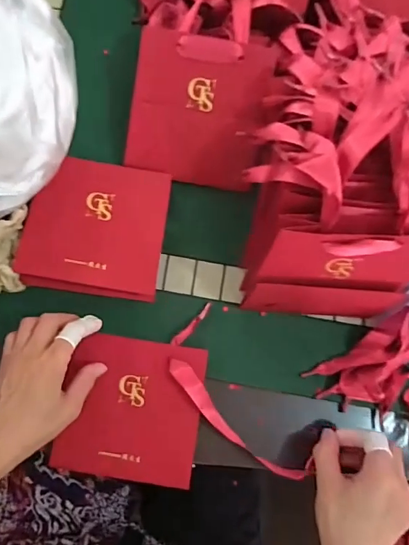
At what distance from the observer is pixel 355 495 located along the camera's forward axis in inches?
14.91

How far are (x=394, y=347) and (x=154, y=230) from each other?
269 mm

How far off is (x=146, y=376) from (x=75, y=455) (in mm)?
106

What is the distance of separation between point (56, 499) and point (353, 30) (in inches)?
23.42

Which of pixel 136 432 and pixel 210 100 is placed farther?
pixel 210 100

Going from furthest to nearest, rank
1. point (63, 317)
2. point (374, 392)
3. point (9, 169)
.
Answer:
1. point (374, 392)
2. point (63, 317)
3. point (9, 169)

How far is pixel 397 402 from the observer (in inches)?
18.67

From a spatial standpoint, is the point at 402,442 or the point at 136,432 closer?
the point at 136,432

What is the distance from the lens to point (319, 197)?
0.36m

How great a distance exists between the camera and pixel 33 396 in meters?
0.34

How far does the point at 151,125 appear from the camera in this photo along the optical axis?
0.47 metres

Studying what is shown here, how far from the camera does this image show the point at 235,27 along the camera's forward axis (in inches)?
18.54

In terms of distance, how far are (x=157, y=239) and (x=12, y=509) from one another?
370mm

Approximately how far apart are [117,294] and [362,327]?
0.27 meters

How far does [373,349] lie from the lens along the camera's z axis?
0.47 m

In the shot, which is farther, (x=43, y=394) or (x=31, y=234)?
(x=31, y=234)

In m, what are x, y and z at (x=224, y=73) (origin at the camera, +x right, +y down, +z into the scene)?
(0.014, -0.201, 0.475)

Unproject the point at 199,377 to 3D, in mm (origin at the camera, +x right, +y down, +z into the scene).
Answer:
(-9, 108, 433)

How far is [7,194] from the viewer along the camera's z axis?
1.113 ft

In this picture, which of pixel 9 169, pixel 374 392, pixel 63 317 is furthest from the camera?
pixel 374 392

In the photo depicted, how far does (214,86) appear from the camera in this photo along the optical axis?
475 millimetres

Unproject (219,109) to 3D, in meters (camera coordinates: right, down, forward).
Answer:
(0.010, -0.166, 0.477)

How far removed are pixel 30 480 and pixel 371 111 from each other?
511mm
